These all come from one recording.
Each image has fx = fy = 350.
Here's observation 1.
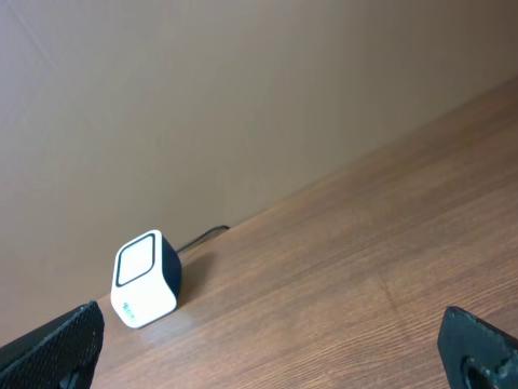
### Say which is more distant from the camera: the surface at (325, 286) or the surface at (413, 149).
surface at (413, 149)

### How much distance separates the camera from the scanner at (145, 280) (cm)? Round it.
50

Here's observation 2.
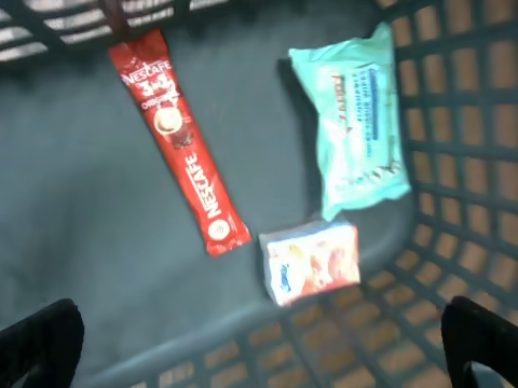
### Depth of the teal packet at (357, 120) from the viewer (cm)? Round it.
26

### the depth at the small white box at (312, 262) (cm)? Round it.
27

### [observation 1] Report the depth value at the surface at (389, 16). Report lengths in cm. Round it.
53

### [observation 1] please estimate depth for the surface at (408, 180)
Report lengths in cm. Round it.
47

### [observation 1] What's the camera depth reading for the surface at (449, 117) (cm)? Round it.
57

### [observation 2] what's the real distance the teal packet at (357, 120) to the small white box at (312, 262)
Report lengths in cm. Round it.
11

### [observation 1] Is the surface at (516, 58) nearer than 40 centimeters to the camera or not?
No

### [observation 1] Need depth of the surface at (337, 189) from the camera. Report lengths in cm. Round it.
56

